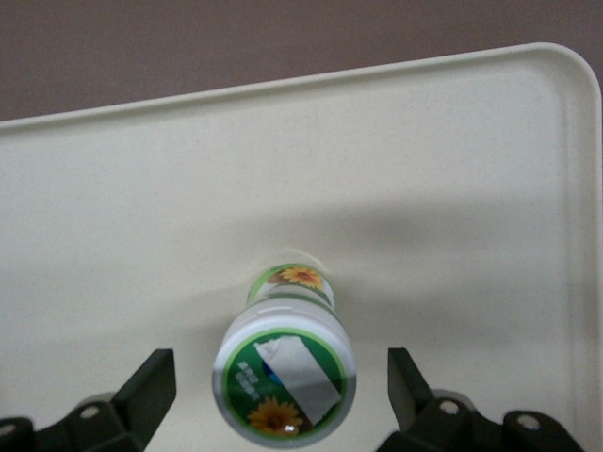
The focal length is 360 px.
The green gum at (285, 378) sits 13.1 centimeters from the camera.
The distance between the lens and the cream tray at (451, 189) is 20.8 centimeters.
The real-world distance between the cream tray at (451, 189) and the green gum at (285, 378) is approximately 14.2 centimeters.
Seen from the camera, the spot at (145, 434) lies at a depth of 11.2 centimeters.
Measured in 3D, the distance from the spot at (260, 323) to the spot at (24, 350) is 18.7 centimeters.
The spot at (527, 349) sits 22.2 centimeters from the camera.
